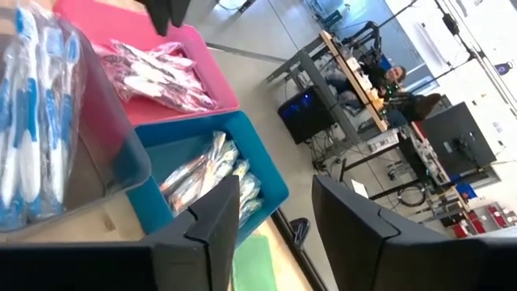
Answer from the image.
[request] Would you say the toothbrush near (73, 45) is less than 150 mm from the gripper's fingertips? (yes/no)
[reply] no
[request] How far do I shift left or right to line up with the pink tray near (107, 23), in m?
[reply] left 0.225
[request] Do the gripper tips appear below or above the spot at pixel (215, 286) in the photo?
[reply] above
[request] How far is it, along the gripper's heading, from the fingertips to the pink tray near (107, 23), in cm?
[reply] 31.2
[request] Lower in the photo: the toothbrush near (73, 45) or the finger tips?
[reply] the finger tips
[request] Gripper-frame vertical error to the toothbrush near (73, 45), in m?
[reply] up 0.056
